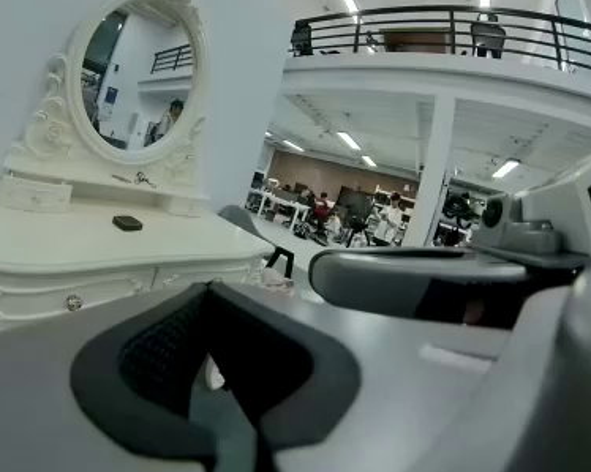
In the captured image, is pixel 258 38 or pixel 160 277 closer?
pixel 160 277

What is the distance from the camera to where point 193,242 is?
2.122 ft

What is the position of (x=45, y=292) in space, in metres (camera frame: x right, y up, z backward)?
(-0.406, -0.136, -0.273)

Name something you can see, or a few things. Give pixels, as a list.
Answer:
- oval mirror (138, 73)

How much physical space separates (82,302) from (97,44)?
73.9 cm

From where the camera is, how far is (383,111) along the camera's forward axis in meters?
3.684

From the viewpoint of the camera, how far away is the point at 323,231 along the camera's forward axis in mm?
6639

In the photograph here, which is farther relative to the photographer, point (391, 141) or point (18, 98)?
point (391, 141)

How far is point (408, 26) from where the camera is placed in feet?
9.458

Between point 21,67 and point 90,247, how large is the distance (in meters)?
0.571

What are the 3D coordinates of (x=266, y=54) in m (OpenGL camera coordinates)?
(-0.092, 0.952, -1.038)

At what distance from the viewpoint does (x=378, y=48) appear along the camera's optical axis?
3.073 meters

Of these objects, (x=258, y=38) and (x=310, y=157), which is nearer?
(x=258, y=38)

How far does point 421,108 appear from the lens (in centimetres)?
318.9

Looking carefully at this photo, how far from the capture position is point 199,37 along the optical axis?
64.1cm

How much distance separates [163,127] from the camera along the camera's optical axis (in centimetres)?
73.4

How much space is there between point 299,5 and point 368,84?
3.241 m

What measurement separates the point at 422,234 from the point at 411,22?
3.024 m
